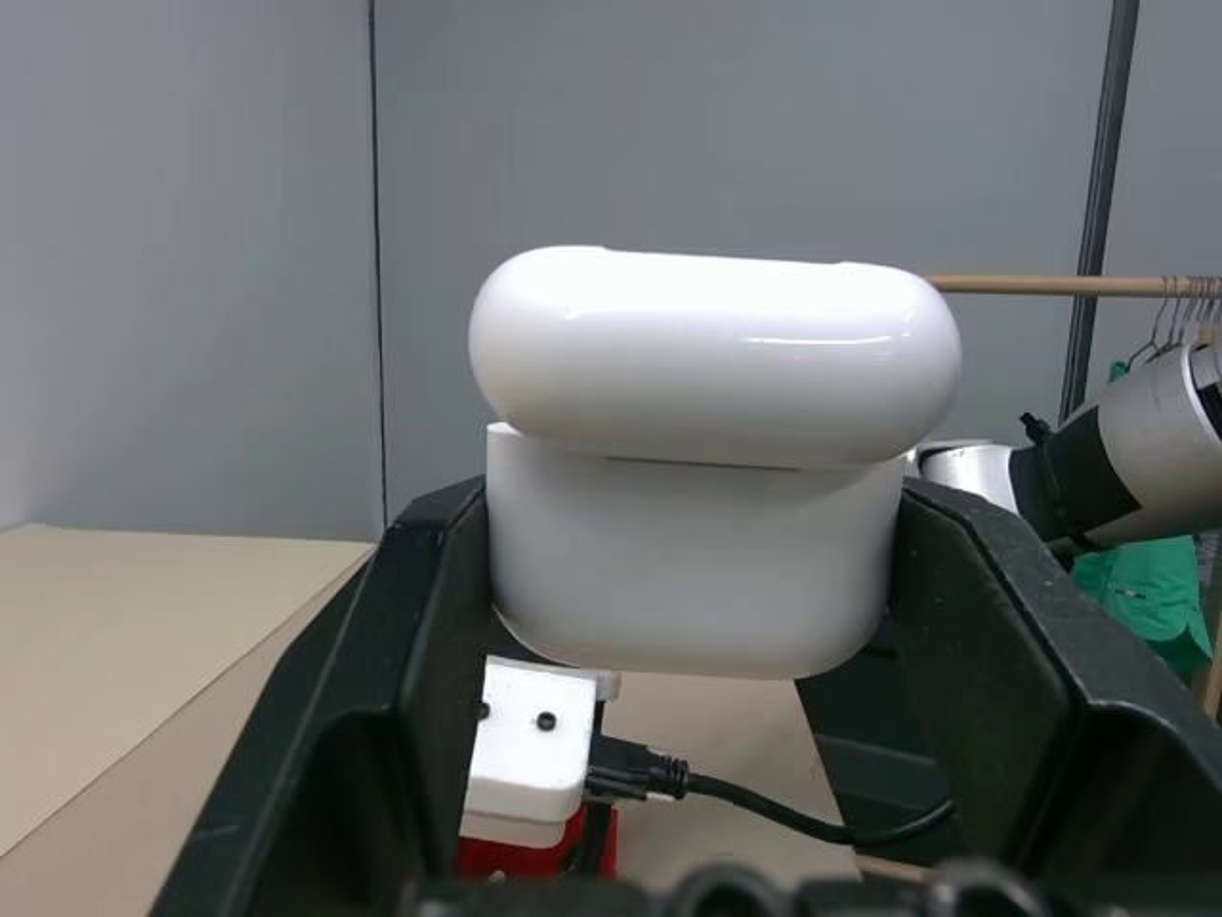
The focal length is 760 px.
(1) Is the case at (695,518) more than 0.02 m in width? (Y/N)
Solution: Y
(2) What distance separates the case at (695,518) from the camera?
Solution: 3.4 in
